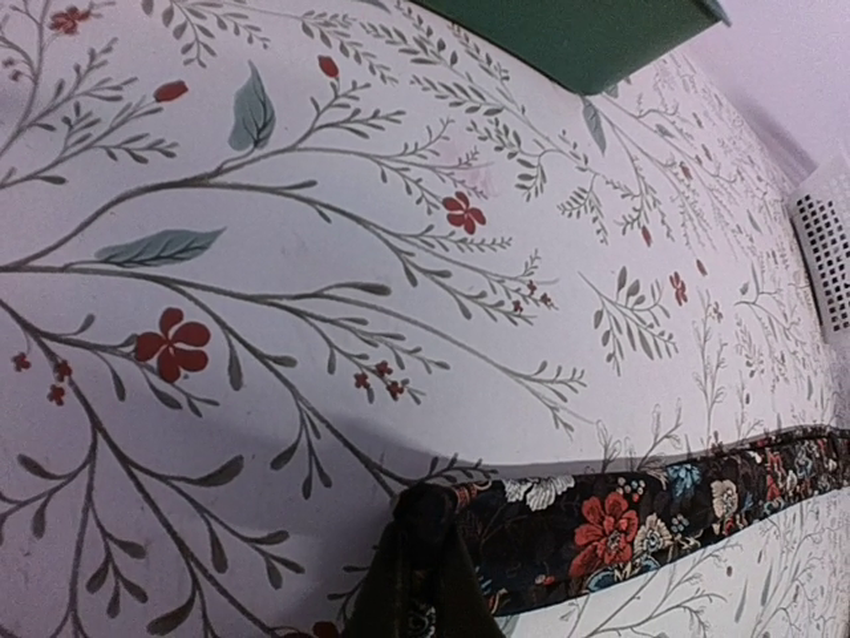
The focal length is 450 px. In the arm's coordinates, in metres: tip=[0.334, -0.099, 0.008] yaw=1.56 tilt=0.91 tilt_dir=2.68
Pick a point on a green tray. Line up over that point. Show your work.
Green tray: pixel (582, 43)
Where the gripper would land: (409, 538)
Error right in the image ≈ 0.065 m
Error up in the image ≈ 0.180 m
Image right, in the arm's axes = (cos(yaw), sin(yaw)) = (cos(1.56), sin(1.56)) = (0.011, 1.000)
Image up, in the arm's axes = (-sin(yaw), cos(yaw)) = (-1.000, 0.011)
Move = error right * image right + error up * image up = 0.065 * (0.011, 1.000) + 0.180 * (-1.000, 0.011) = (-0.179, 0.067) m
Target = tip + move = (0.334, -0.099) + (-0.179, 0.067) = (0.155, -0.032) m
Distance to move = sqrt((-0.179)^2 + 0.067^2) = 0.191 m
Lined up before moving (within 0.02 m)? 0.191 >= 0.02, so no
